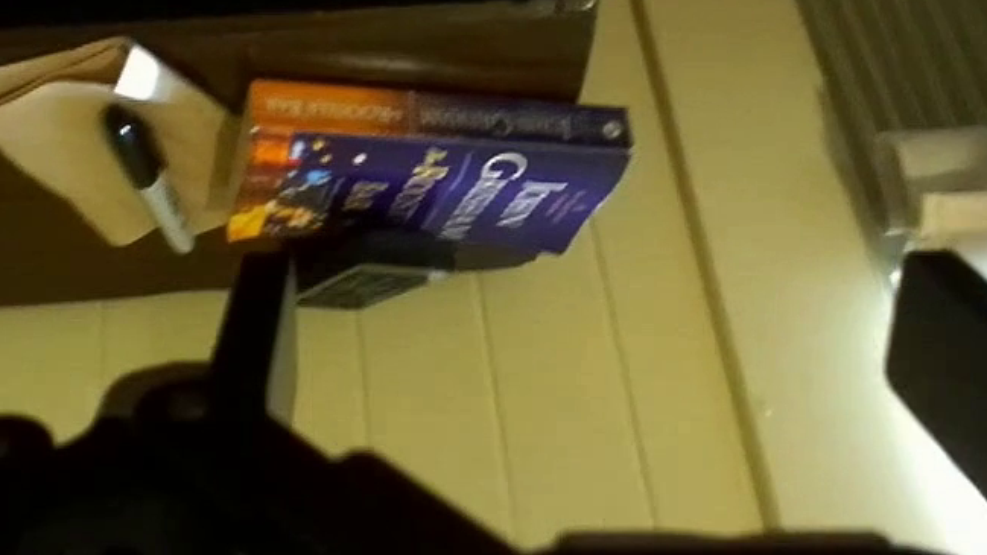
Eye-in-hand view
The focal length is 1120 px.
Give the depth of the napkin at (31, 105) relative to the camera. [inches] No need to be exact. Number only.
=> 20
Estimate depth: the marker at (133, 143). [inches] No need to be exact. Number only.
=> 20
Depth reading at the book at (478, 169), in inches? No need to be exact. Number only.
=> 21
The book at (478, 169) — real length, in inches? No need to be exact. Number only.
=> 7
